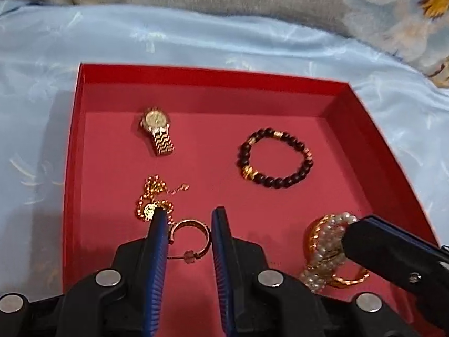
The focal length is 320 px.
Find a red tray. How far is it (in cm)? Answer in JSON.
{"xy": [373, 127], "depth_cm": 24.7}
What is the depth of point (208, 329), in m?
0.163
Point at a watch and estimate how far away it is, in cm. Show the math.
Pixel: (158, 130)
Opposite edges: (147, 110), (171, 152)
Span in pixels = √((171 - 147)² + (152 - 110)²) = 48 px
Actual span ≈ 3.7 cm
Depth = focal length × actual span / span in pixels = 320 × 3.7 / 48 = 24.7 cm
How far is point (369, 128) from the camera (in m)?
0.252
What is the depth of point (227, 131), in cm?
27.1
